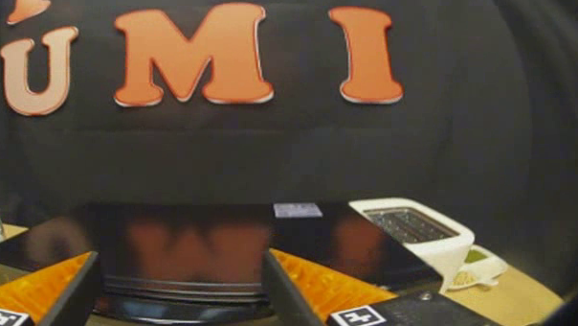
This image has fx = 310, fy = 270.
<question>So how far away from us is point x=160, y=36 in this picture?
(A) 37.8 cm (B) 56.7 cm (C) 128.0 cm (D) 85.2 cm</question>
<answer>(B) 56.7 cm</answer>
<question>What's the 3D distance the toaster oven @ x=187, y=251 to point x=160, y=36?
(A) 149.5 cm (B) 89.9 cm (C) 54.0 cm (D) 248.7 cm</question>
<answer>(C) 54.0 cm</answer>
<question>Depth reading at point x=156, y=37?
(A) 56.6 cm (B) 38.4 cm</question>
<answer>(A) 56.6 cm</answer>
<question>Need depth of the toaster oven @ x=187, y=251 from the camera.
(A) 12.2 cm (B) 5.8 cm (C) 2.8 cm (D) 25.6 cm</question>
<answer>(D) 25.6 cm</answer>
<question>Estimate depth: point x=23, y=94.
(A) 54.0 cm (B) 27.9 cm</question>
<answer>(A) 54.0 cm</answer>
